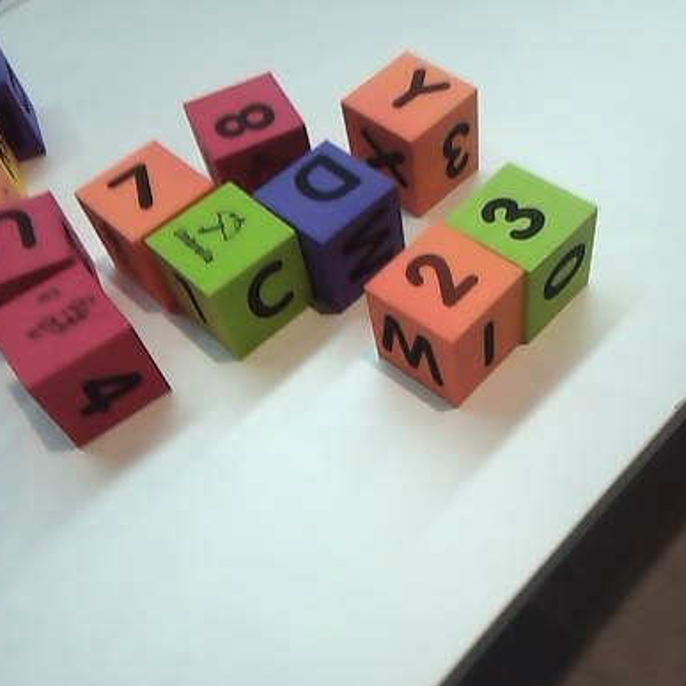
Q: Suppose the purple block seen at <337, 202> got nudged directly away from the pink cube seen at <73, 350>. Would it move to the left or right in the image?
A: right
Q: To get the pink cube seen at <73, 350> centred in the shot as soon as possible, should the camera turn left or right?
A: left
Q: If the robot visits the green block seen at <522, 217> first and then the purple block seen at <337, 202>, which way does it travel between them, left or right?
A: left
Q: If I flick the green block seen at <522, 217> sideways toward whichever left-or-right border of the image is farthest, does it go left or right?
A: left
